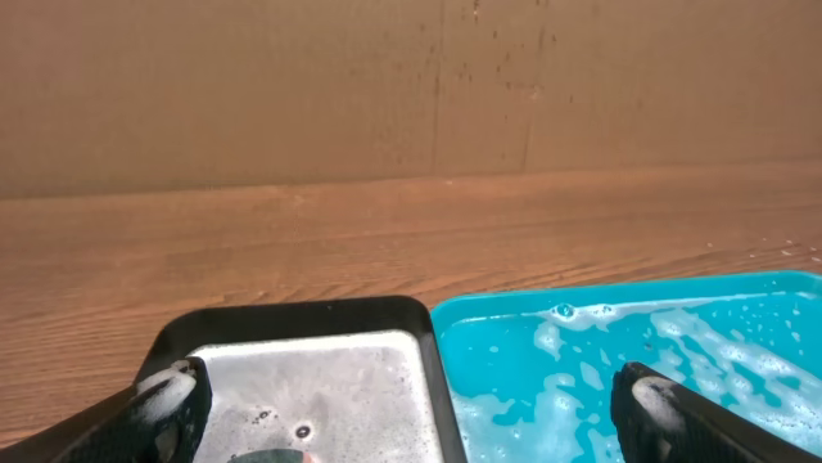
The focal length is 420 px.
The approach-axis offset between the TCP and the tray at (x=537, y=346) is 18.6 cm.
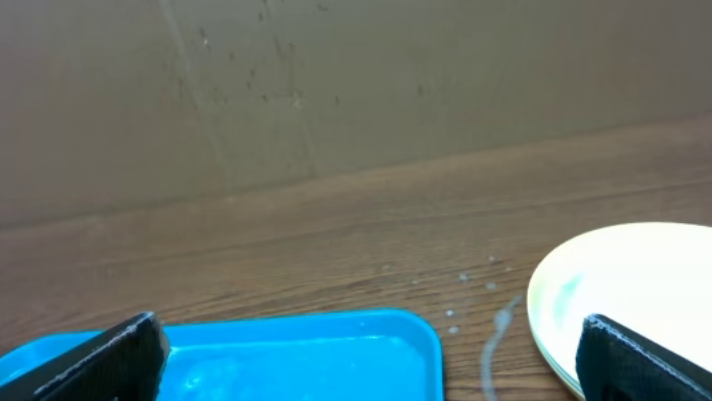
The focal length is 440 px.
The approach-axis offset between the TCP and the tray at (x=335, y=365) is 16.3 cm.
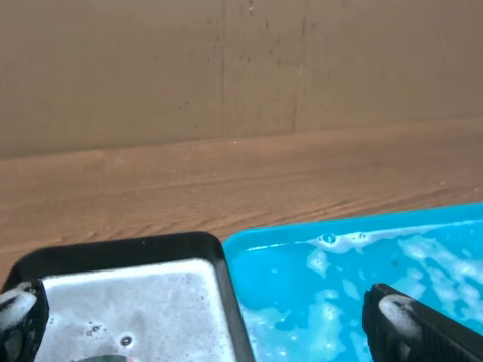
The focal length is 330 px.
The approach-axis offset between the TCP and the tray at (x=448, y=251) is 20.5 cm.
